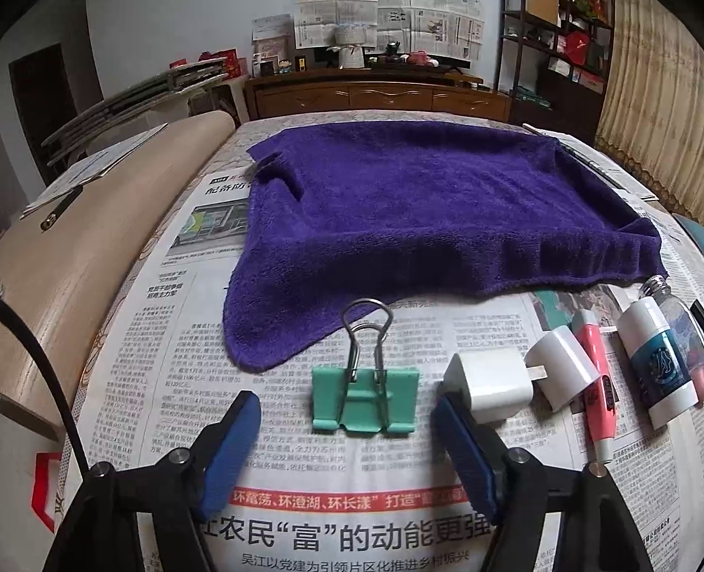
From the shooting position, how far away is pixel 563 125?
1798 mm

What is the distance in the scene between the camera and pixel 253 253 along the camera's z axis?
141mm

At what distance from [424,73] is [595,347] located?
210.1cm

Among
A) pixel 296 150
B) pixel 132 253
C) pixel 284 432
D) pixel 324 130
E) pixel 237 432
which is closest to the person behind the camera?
pixel 237 432

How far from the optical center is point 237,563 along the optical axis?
0.231 feet

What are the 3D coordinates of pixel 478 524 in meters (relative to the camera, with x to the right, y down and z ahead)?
(0.050, 0.091, 0.080)

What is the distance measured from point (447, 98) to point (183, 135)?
198.5cm

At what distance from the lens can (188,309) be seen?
0.161 metres

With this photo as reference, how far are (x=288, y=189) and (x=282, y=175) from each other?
0.037 feet

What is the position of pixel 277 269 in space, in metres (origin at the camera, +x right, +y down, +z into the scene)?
(-0.034, -0.008, 0.135)

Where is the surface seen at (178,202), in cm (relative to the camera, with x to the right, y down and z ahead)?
(-17.8, -9.2, 26.4)

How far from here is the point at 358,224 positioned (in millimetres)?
202

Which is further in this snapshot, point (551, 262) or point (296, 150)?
point (296, 150)

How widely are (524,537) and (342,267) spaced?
127mm

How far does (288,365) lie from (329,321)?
0.099 ft

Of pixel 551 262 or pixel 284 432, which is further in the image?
pixel 551 262

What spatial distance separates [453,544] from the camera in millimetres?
76

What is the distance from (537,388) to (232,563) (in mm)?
158

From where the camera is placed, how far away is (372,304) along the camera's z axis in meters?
0.154

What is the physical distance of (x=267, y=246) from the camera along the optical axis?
0.455 ft

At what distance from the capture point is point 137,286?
179 millimetres

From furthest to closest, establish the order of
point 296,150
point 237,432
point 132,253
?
point 296,150, point 132,253, point 237,432

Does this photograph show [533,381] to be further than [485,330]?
No
